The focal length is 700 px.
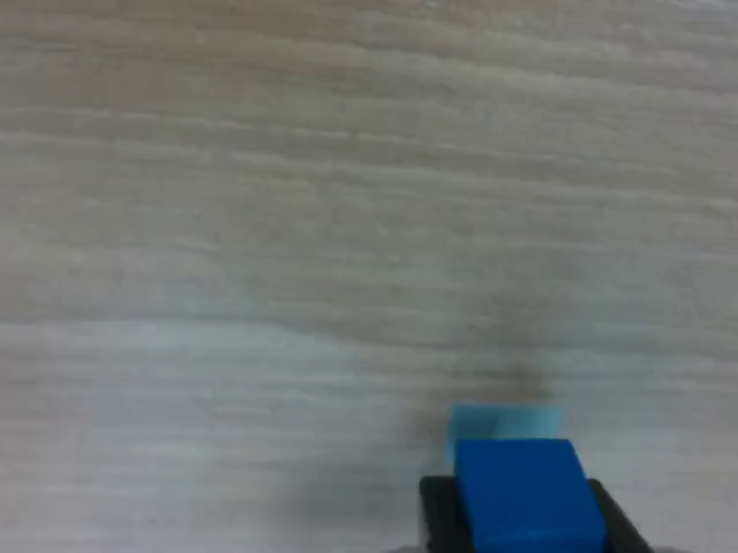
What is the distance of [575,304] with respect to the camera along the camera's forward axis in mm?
156

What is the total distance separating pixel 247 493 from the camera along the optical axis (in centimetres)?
17.5

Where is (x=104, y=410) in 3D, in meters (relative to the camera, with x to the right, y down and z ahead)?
(-0.059, 0.030, 0.160)

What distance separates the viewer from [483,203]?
0.469 ft

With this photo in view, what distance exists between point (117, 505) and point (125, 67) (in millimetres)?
106

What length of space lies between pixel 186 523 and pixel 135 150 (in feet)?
0.317

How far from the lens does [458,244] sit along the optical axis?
0.481ft

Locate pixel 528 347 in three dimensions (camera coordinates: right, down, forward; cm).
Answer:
(3.6, 1.6, 16.0)

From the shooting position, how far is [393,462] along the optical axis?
17.3 centimetres

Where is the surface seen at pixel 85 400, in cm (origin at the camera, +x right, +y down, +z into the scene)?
(-6.3, 2.7, 15.8)

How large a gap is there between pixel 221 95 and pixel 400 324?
0.061 m

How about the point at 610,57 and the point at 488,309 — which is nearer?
the point at 610,57

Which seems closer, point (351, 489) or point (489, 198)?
point (489, 198)

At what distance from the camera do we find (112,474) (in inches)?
6.64

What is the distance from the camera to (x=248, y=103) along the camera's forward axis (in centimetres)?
13.0

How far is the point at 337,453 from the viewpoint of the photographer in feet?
0.560

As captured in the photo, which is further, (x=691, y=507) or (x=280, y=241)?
(x=691, y=507)

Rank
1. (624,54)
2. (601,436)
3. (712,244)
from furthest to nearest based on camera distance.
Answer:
(601,436) → (712,244) → (624,54)

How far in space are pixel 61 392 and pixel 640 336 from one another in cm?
13.0

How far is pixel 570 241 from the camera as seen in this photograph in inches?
5.84

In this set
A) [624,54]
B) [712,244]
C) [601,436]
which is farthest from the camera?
[601,436]

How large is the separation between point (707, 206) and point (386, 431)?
86 millimetres

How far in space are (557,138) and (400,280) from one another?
0.042m
